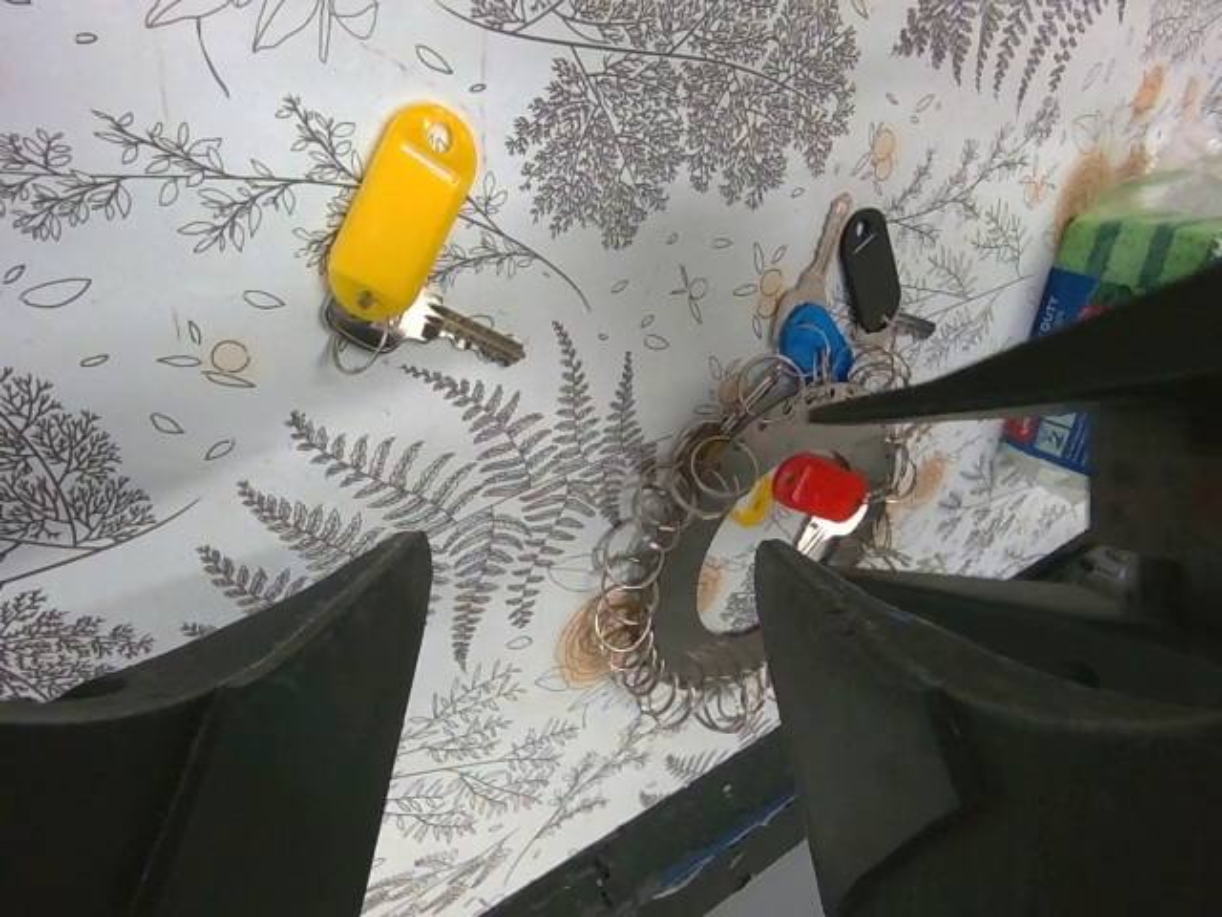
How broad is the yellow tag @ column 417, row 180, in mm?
My estimate is 21mm.
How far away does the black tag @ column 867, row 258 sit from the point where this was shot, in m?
Its depth is about 0.261m.
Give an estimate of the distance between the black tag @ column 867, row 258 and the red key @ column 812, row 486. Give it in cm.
The distance is about 8.5cm.
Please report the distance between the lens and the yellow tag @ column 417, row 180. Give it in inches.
Depth: 6.4in.
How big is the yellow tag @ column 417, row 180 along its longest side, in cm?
I'd say 4.9cm.
